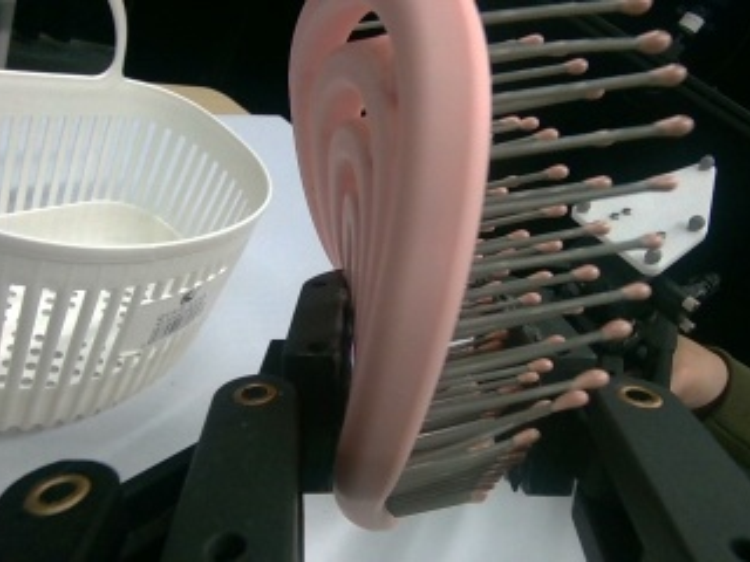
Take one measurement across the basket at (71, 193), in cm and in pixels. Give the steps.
Physical span ≈ 14.9 cm
Edges: (72, 76), (72, 420)
Span in the image = 420 − 76 = 344 px
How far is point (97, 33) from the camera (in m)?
2.091
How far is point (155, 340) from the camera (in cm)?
20.6
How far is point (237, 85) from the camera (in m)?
1.538
